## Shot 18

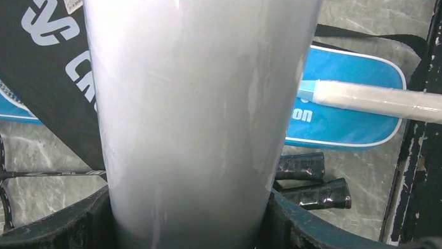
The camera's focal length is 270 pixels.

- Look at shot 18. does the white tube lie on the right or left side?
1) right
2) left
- 1)
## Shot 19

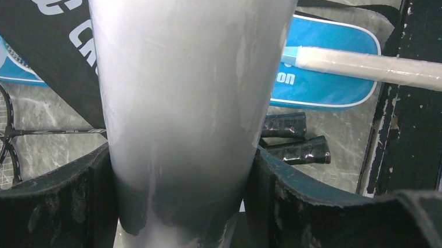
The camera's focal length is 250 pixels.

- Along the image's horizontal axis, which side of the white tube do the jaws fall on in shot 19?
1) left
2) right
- 1)
